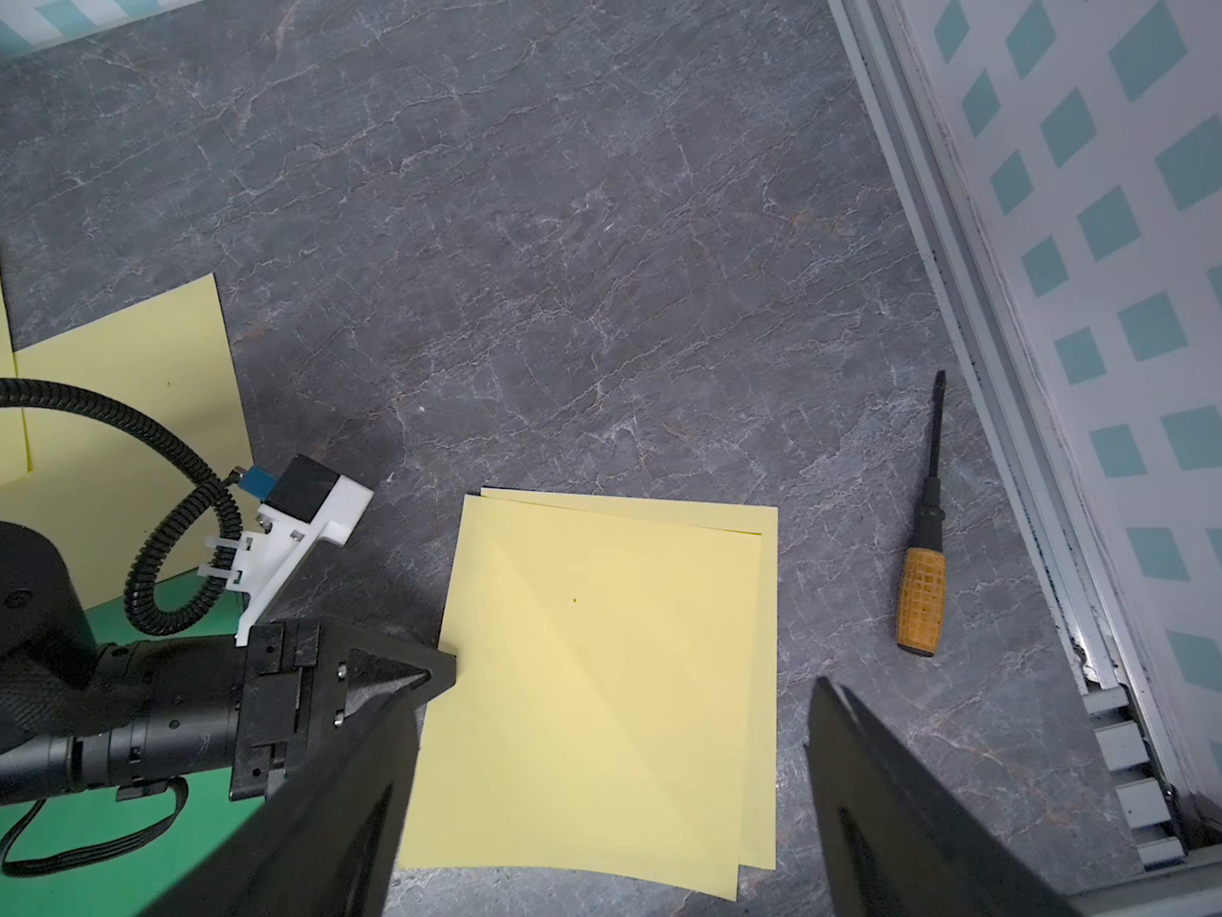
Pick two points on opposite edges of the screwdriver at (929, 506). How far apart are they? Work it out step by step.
Actual size ≈ 16.5 cm
Opposite edges: (917, 653), (942, 370)
Apparent size = √((942 - 917)² + (653 - 370)²) = 284 px
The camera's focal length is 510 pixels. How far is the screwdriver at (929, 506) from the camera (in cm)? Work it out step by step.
Distance from the camera = focal length × actual size / apparent size = 510 × 16.5 / 284 = 29.6 cm
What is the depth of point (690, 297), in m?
0.353
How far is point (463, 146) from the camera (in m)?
0.384
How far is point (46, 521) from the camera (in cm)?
35.8
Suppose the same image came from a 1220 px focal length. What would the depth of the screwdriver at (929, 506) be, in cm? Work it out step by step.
Distance from the camera = focal length × actual size / apparent size = 1220 × 16.5 / 284 = 70.9 cm
